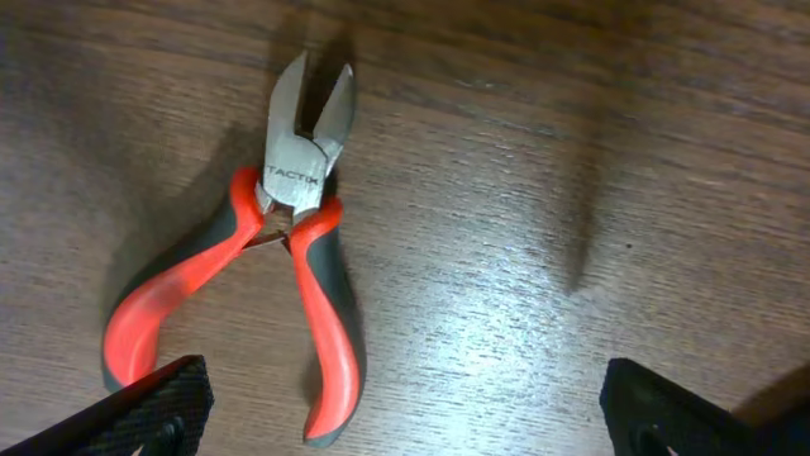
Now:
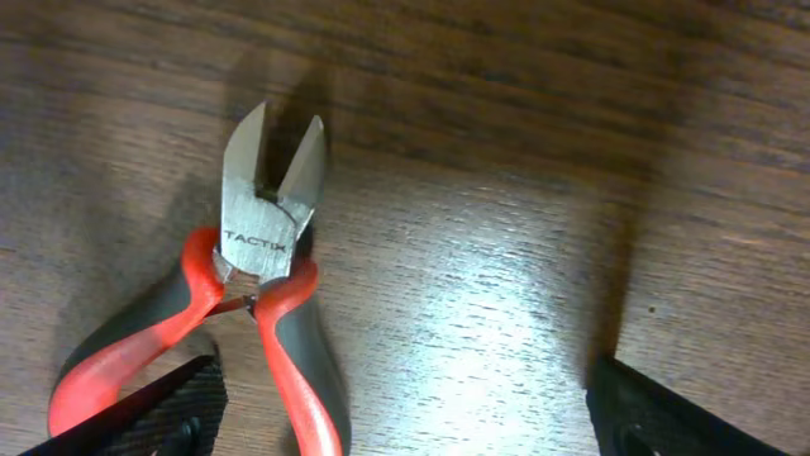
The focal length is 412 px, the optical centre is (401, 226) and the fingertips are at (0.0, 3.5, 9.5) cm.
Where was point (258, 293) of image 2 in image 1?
[291, 226]
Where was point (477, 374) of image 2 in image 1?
[478, 309]
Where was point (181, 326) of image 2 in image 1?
[225, 253]
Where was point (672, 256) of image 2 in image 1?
[645, 196]
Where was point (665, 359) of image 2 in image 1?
[643, 294]
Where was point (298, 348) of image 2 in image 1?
[324, 274]
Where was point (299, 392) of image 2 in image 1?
[325, 318]
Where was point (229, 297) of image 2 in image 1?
[266, 229]
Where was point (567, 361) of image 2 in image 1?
[557, 296]
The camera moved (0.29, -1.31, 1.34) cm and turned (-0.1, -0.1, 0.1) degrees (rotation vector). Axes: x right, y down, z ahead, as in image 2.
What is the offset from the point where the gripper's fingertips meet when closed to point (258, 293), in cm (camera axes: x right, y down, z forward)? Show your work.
Match in image 1: (291, 226)
Lens distortion: small
Without the rotation = (291, 226) rotated by (0.1, 0.1, -0.1) degrees = (292, 225)
Parallax in y = 225 - 293 = -68 px
Pixels from centre = 225 - 226 = -1 px
Depth = (focal length * move down - pixels from centre * move ahead) / parallax = (412 * (-1.31) - (-1) * 1.34) / (-68) = (-539.72 - (-1.34)) / (-68) = -538.38 / (-68) = 7.9 cm
Right of the camera = (x - centre x) * depth / focal length = (258 - 401) * 7.9 / 412 = -2.7 cm
Down from the camera = (y - centre y) * depth / focal length = (293 - 226) * 7.9 / 412 = 1.3 cm
Offset = (right, down, depth) - fingertips = (-2.7, 1.3, 7.9) - (0.0, 3.5, 9.5) = (-2.7, -2.2, -1.6) cm
Between the fingers? no
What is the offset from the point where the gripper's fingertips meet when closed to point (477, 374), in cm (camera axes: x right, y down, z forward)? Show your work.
Match in image 1: (478, 309)
Lens distortion: small
Without the rotation = (478, 309) rotated by (0.1, 0.1, -0.1) degrees = (479, 308)
Parallax in y = 308 - 374 = -66 px
Pixels from centre = 308 - 226 = 82 px
Depth = (focal length * move down - pixels from centre * move ahead) / parallax = (412 * (-1.31) - 82 * 1.34) / (-66) = (-539.72 - 109.88) / (-66) = -649.6 / (-66) = 9.8 cm
Right of the camera = (x - centre x) * depth / focal length = (477 - 401) * 9.8 / 412 = 1.8 cm
Down from the camera = (y - centre y) * depth / focal length = (374 - 226) * 9.8 / 412 = 3.5 cm
Offset = (right, down, depth) - fingertips = (1.8, 3.5, 9.8) - (0.0, 3.5, 9.5) = (1.8, 0.0, 0.3) cm
Between the fingers? yes
